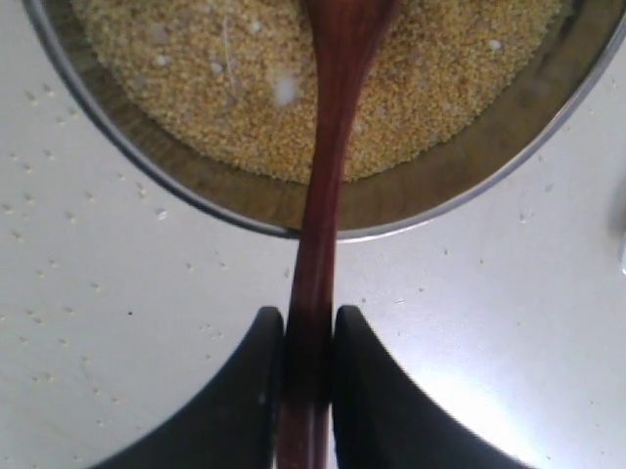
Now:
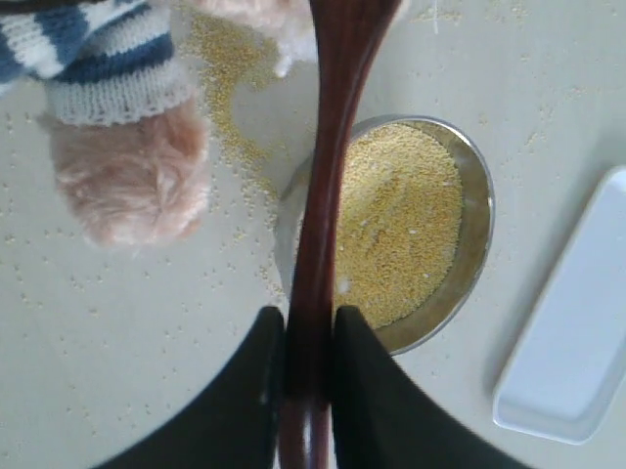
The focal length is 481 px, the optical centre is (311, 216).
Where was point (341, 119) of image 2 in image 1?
moved
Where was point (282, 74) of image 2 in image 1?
out of view
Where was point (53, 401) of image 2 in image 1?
out of view
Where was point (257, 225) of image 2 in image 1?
out of view
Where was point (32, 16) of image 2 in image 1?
out of view
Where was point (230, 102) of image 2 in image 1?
out of view
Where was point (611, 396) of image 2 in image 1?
out of view
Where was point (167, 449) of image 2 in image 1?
on the gripper
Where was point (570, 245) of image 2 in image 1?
out of view
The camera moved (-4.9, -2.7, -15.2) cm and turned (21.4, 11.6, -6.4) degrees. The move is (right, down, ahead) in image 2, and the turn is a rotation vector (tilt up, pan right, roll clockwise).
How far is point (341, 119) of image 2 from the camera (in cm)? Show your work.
Same point in image 1: it moved, so can't triangulate
Depth by eye ~ 11.4 cm
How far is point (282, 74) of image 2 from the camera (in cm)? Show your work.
Same point in image 1: out of view, so can't triangulate
Depth by eye ~ 26.9 cm
